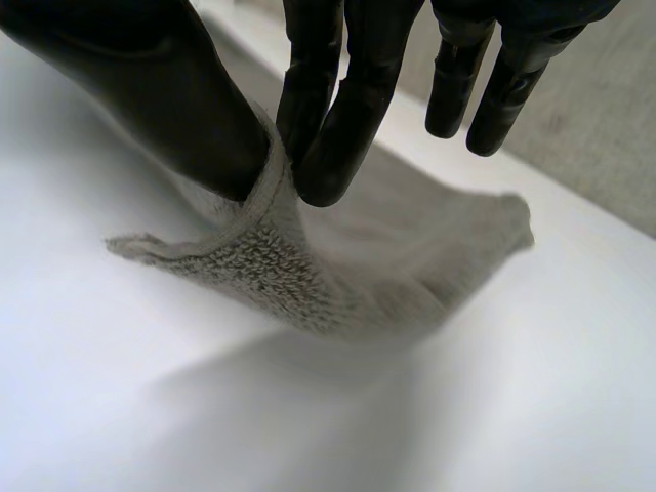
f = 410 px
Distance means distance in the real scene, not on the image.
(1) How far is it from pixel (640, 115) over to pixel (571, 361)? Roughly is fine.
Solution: It comes to 38cm.
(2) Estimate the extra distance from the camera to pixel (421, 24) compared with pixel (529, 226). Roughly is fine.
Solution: Roughly 20cm farther from the camera.
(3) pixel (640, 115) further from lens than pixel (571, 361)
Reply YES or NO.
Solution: YES.
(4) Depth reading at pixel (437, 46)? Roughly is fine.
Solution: 69cm or so.
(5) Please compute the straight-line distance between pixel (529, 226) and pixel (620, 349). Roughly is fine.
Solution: Straight line: 17cm.
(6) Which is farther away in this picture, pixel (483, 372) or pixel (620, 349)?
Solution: Pixel (620, 349) is further away.
